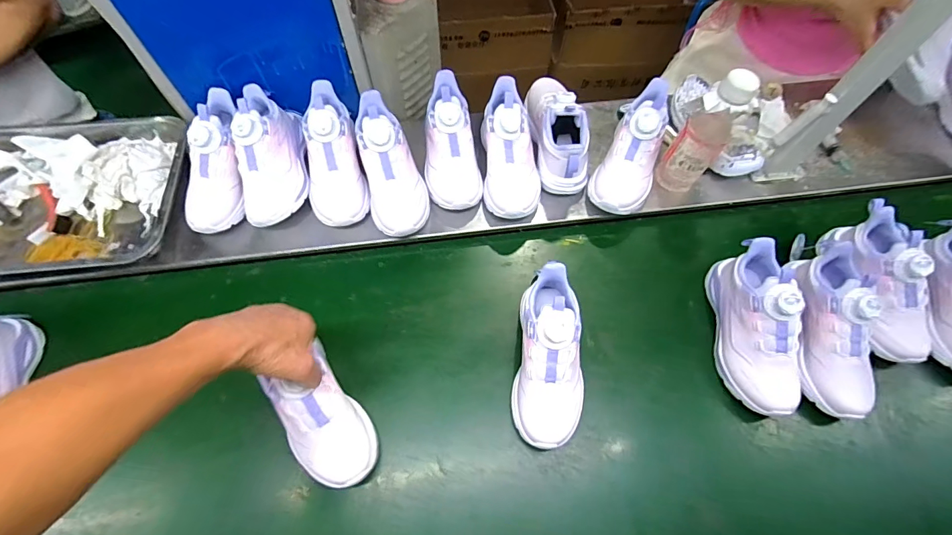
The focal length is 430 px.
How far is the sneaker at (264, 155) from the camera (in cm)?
62.7
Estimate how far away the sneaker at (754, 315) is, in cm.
55.8
